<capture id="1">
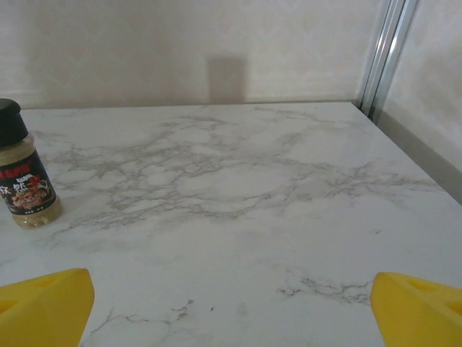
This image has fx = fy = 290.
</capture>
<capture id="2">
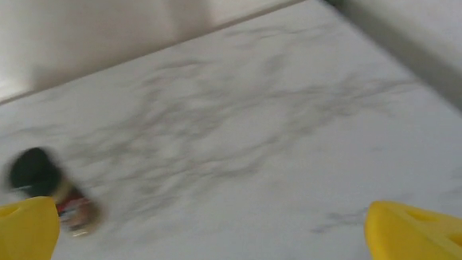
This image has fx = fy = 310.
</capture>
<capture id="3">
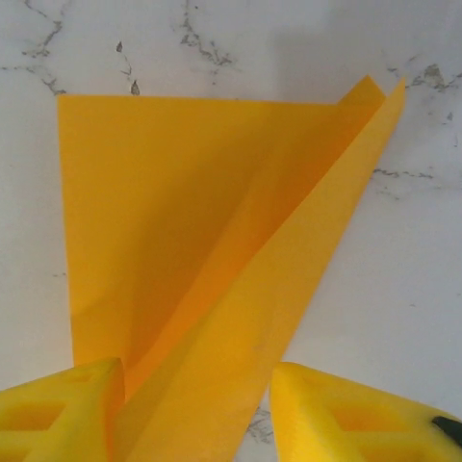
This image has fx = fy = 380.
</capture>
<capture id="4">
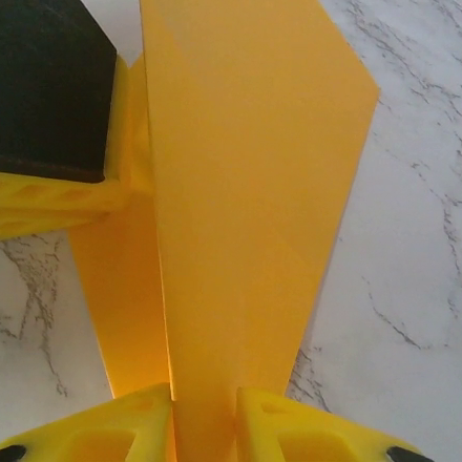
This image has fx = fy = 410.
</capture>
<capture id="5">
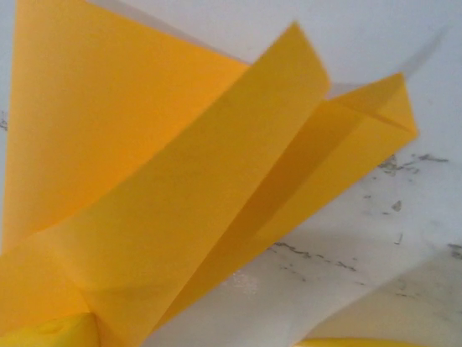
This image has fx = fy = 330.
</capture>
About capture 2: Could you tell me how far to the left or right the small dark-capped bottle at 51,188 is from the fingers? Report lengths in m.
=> left: 0.133
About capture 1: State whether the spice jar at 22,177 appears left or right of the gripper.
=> left
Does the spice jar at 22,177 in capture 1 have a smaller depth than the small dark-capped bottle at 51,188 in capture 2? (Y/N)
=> Y.
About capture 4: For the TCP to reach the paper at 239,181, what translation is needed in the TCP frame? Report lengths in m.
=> right: 0.010 / up: 0.032 / forward: 0.071
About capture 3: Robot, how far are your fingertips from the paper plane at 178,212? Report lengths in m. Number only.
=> 0.042
